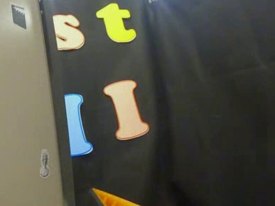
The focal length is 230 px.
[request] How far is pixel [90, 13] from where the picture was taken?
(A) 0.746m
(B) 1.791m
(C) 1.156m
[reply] (C) 1.156m
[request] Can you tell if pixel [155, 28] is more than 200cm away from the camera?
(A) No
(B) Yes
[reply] (A) No
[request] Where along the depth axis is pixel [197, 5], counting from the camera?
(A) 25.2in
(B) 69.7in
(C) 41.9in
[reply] (C) 41.9in
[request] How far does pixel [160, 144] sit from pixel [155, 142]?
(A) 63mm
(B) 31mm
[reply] (B) 31mm
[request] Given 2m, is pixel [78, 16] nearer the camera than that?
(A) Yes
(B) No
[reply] (A) Yes
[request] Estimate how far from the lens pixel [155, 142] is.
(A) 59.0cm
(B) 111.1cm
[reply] (B) 111.1cm
